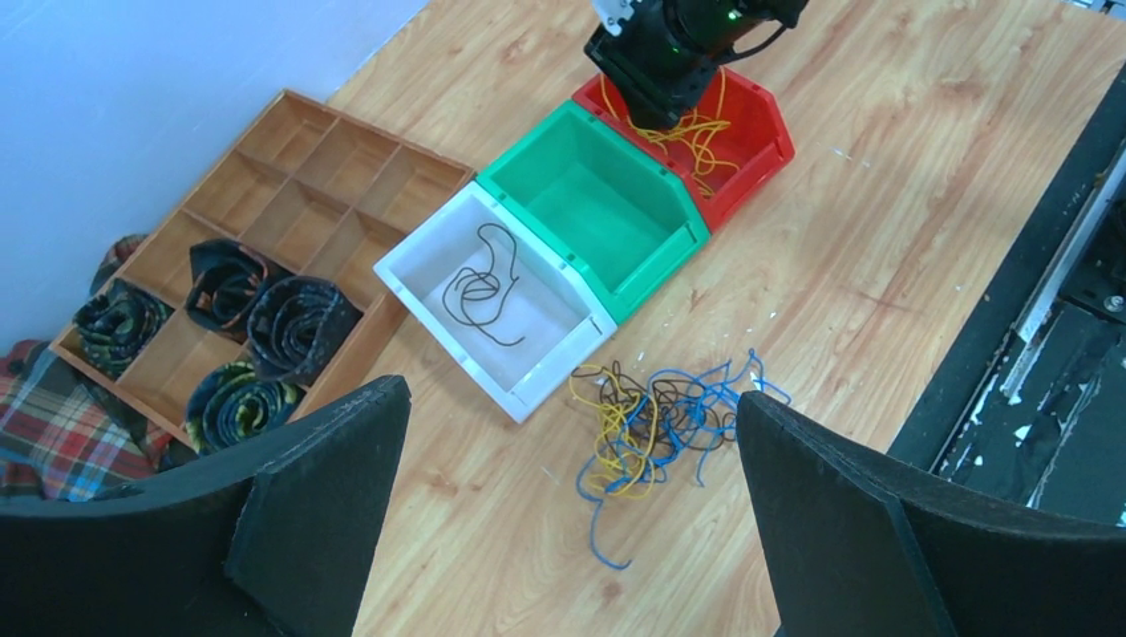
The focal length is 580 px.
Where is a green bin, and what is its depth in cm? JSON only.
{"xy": [576, 182], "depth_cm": 59.5}
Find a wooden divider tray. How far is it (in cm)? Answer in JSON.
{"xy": [318, 191], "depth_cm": 58.7}
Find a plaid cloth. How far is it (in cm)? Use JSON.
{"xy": [84, 445], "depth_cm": 49.9}
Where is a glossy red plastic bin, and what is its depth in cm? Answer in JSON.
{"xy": [752, 145], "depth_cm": 56.5}
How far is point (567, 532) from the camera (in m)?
0.478
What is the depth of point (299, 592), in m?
0.093
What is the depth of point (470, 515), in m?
0.493
